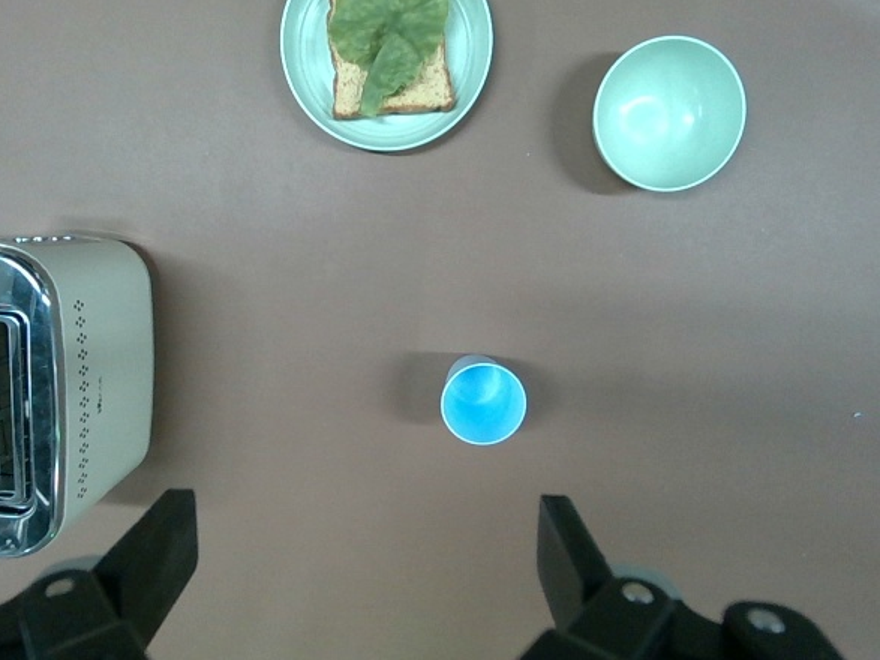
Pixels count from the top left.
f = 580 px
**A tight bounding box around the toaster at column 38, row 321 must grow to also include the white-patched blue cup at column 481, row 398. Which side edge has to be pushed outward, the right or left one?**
right

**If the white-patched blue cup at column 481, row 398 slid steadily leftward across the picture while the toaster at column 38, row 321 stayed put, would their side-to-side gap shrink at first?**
yes

